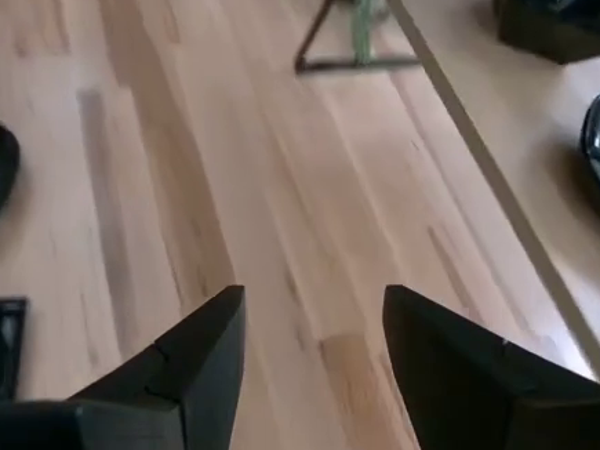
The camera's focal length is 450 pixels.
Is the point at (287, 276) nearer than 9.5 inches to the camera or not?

No

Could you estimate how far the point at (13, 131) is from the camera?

32.8 centimetres

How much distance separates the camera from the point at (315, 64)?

45.5 centimetres

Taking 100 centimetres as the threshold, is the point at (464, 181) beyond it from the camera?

No

